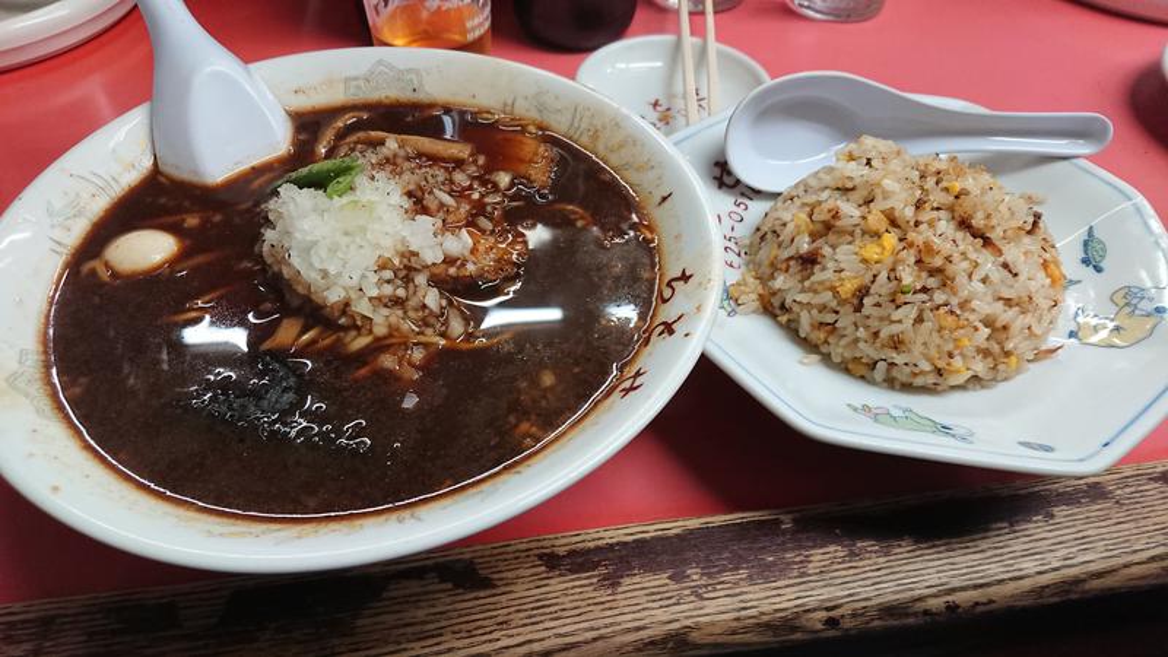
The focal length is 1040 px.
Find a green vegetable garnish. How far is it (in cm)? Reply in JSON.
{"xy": [326, 175], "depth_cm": 36.0}
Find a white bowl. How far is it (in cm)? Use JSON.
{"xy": [662, 78], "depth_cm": 53.4}
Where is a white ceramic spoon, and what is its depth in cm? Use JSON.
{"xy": [878, 110], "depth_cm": 45.5}
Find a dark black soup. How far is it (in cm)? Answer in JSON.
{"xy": [348, 333], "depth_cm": 34.6}
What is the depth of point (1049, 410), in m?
0.359
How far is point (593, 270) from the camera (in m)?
0.360
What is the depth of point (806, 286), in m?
0.388
